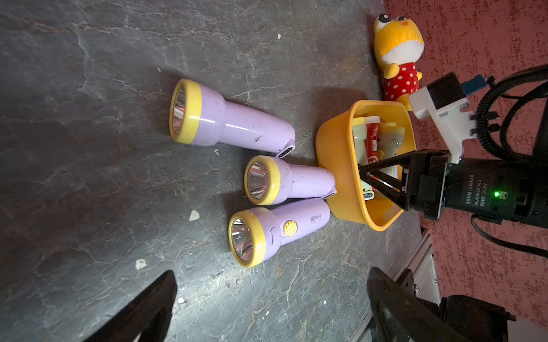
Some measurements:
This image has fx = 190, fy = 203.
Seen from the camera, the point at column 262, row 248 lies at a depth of 6 in.
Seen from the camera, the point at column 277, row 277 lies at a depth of 9 in.
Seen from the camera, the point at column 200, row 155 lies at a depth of 7 in.
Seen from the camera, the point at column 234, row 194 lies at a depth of 8 in.
